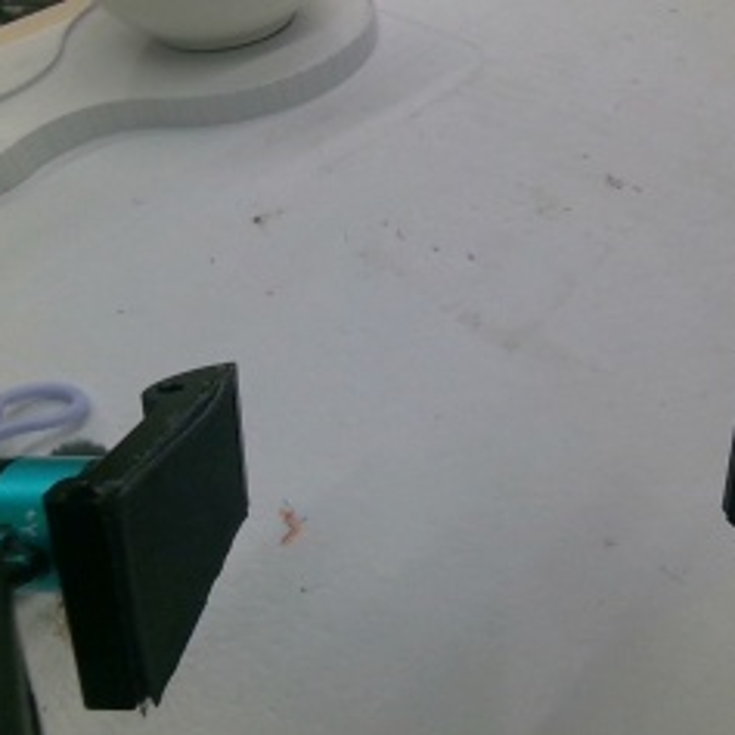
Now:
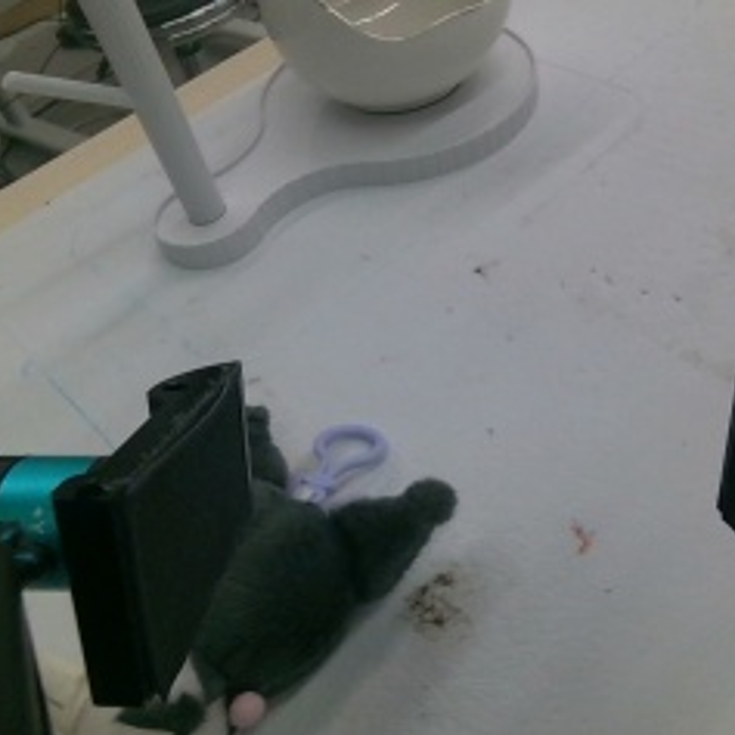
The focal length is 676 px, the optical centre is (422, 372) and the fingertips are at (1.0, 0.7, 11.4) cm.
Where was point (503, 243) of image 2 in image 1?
[294, 192]
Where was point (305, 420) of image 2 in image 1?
[5, 376]
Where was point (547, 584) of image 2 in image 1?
[233, 579]
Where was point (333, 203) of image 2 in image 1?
[118, 143]
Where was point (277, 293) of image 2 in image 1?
[23, 235]
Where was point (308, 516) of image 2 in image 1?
out of view
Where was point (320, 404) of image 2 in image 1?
[28, 359]
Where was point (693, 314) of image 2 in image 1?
[484, 275]
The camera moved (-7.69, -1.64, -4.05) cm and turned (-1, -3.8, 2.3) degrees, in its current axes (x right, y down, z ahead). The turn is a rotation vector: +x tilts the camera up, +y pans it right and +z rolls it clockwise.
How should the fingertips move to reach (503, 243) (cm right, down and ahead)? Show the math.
Same point in image 1: (294, 192)
Lens distortion: small
Corrected for the turn = (294, 192) rotated by (1, 3.8, -2.3) degrees = (332, 186)
Disparity in x = 332 - 503 = -171 px
Pixels from centre = 332 - 422 = -90 px
Depth = (focal length * move right - pixels from centre * move ahead) / disparity = (676 * (-7.69) - (-90) * (-4.05)) / (-171) = (-5198.44 - 364.5) / (-171) = -5562.94 / (-171) = 32.5 cm
Right of the camera = (x - centre x) * depth / focal length = (503 - 422) * 32.5 / 676 = 3.9 cm
Down from the camera = (y - centre y) * depth / focal length = (243 - 372) * 32.5 / 676 = -6.2 cm
Offset = (right, down, depth) - fingertips = (3.9, -6.2, 32.5) - (1.0, 0.7, 11.4) = (2.9, -6.9, 21.1) cm
Would the fingertips close on that exact spot? no
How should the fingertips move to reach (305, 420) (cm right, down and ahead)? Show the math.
Same point in image 1: (5, 376)
Lens distortion: small
Corrected for the turn = (5, 376) rotated by (1, 3.8, -2.3) degrees = (65, 380)
Disparity in x = 65 - 305 = -240 px
Pixels from centre = 65 - 422 = -357 px
Depth = (focal length * move right - pixels from centre * move ahead) / disparity = (676 * (-7.69) - (-357) * (-4.05)) / (-240) = (-5198.44 - 1445.85) / (-240) = -6644.29 / (-240) = 27.7 cm
Right of the camera = (x - centre x) * depth / focal length = (305 - 422) * 27.7 / 676 = -4.8 cm
Down from the camera = (y - centre y) * depth / focal length = (420 - 372) * 27.7 / 676 = 2.0 cm
Offset = (right, down, depth) - fingertips = (-4.8, 2.0, 27.7) - (1.0, 0.7, 11.4) = (-5.8, 1.3, 16.3) cm
Would the fingertips close on that exact spot? no
